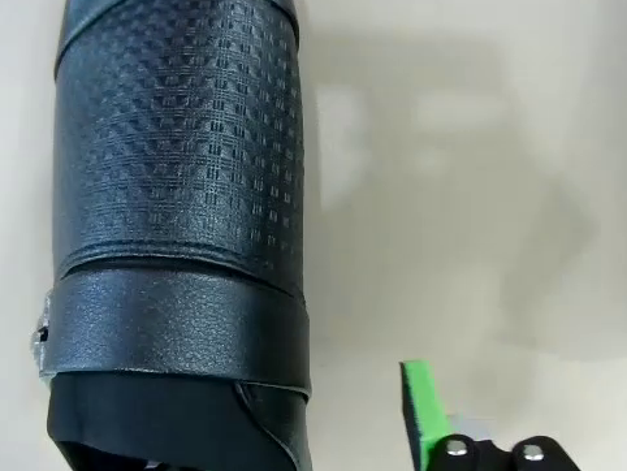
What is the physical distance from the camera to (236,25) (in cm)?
11.2

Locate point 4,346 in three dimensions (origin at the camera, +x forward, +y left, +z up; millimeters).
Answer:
(194, 153, -53)

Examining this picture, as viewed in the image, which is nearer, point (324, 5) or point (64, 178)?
point (64, 178)

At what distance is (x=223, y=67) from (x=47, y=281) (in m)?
0.14

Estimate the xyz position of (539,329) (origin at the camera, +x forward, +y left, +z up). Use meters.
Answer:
(0.189, -0.100, -0.041)

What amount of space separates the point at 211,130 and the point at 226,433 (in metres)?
0.07

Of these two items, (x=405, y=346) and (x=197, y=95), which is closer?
(x=197, y=95)

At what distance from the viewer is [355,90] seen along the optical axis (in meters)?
0.16

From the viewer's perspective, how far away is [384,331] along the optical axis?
18.9 centimetres

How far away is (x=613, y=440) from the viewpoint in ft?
0.69

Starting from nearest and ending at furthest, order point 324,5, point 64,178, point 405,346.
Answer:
point 64,178 → point 324,5 → point 405,346

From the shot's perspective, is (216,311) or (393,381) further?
(393,381)

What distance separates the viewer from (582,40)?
0.15m

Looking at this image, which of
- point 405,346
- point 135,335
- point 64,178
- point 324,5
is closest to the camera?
point 135,335

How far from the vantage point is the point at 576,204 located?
0.17 meters

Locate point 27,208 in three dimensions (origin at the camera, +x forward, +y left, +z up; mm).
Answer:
(175, 121, 13)

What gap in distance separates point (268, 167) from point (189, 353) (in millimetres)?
48

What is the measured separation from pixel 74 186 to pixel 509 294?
0.540 feet

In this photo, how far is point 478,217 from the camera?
0.17 meters

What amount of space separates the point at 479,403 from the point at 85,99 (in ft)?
0.65

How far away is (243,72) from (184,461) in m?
0.09

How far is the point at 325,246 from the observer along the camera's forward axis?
179 mm

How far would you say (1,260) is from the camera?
0.595 ft
